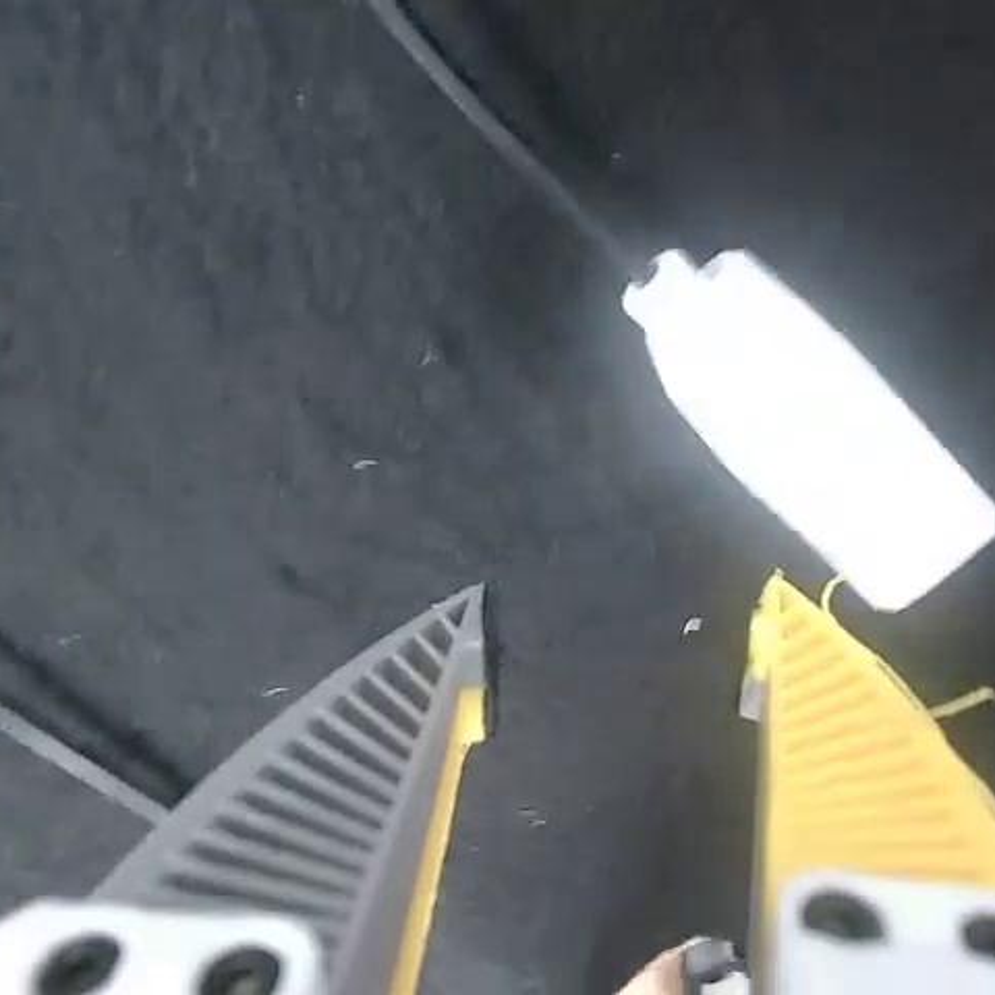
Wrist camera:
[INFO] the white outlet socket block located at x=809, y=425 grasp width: 0.028 m
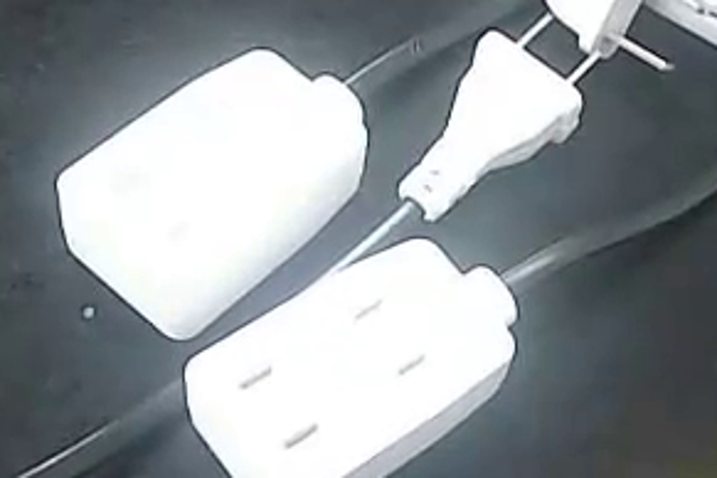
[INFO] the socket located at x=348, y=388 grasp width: 0.031 m
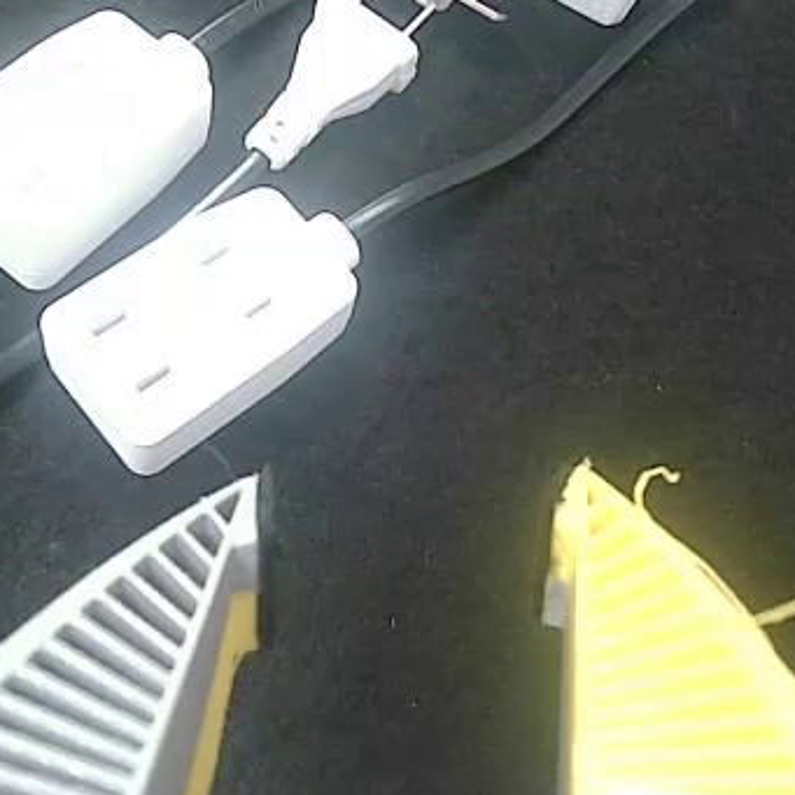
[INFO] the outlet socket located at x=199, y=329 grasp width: 0.032 m
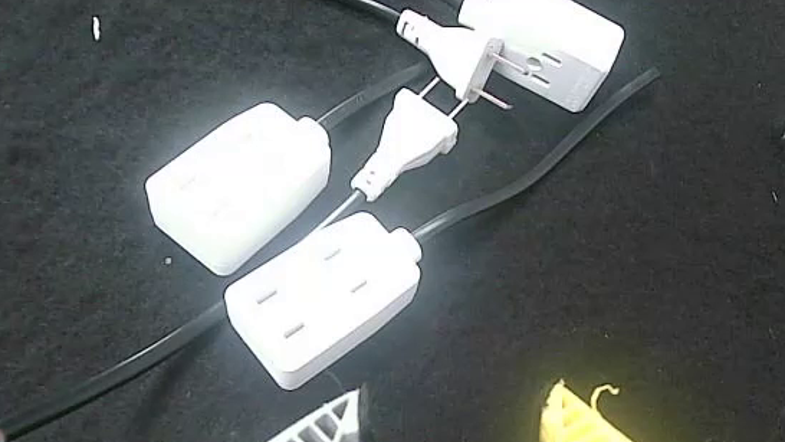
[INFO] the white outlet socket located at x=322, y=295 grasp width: 0.032 m
